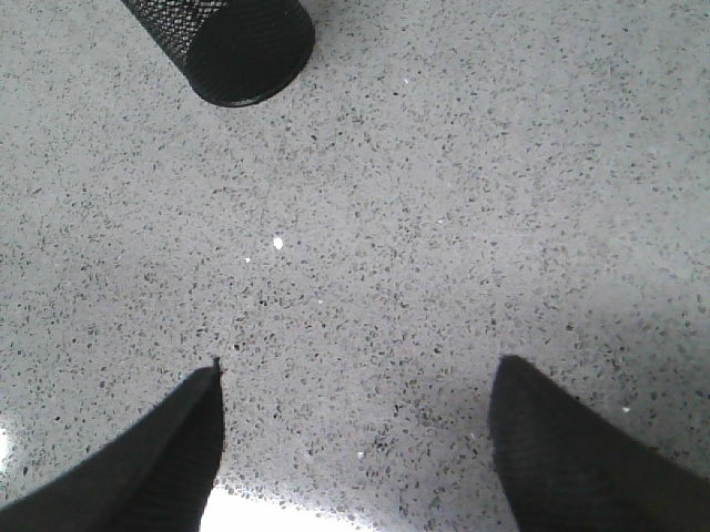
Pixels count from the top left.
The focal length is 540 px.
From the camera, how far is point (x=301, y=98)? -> 12.2 inches.
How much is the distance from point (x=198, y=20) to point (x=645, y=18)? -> 8.7 inches.
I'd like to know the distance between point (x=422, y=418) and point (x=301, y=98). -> 7.4 inches.
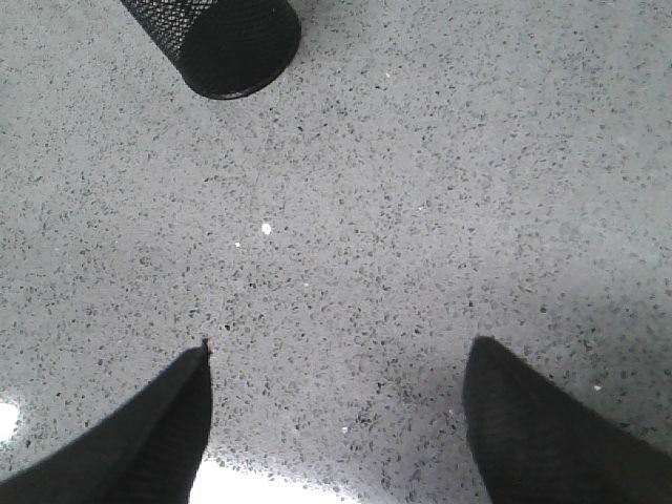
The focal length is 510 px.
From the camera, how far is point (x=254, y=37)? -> 11.7 inches.
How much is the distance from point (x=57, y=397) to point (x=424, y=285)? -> 7.9 inches.
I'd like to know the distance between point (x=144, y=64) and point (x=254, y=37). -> 3.8 inches.
